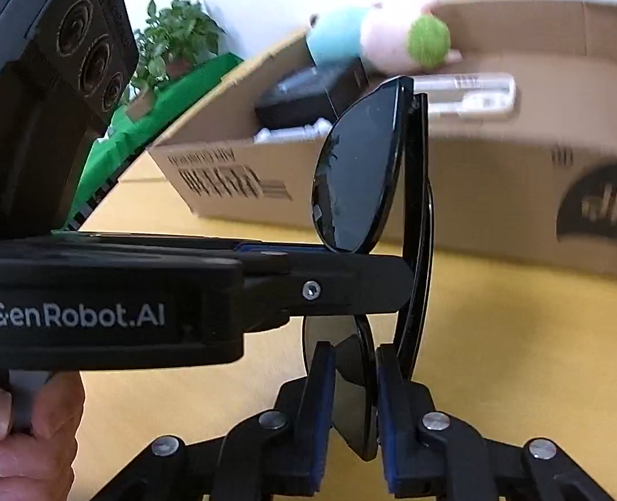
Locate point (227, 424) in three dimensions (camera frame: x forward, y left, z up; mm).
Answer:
(193, 52, -106)

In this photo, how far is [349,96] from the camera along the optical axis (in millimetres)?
359

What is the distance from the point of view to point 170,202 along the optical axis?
432 mm

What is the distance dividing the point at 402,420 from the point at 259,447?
0.035 m

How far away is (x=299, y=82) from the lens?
0.373m

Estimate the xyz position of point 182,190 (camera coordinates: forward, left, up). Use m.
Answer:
(0.320, 0.123, 0.058)

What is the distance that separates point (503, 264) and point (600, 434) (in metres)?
0.114

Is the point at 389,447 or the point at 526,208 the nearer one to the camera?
the point at 389,447

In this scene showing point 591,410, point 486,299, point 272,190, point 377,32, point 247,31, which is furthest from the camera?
point 247,31

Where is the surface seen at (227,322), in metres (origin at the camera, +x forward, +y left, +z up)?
(0.067, 0.016, -0.014)

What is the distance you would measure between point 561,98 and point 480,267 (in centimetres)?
22.0

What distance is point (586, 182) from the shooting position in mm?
108

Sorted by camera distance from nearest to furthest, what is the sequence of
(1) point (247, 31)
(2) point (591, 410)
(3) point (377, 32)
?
1. (2) point (591, 410)
2. (3) point (377, 32)
3. (1) point (247, 31)

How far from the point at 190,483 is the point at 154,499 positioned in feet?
0.044

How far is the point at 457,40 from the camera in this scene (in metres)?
0.375

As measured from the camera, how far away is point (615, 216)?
0.109 m

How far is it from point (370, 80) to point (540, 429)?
412 mm

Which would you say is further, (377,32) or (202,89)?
(202,89)

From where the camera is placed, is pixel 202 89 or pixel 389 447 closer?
pixel 389 447

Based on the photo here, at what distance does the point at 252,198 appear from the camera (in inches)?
10.37

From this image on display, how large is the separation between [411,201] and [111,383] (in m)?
0.290

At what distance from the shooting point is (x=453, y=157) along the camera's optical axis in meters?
0.141

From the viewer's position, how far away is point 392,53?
1.142 ft
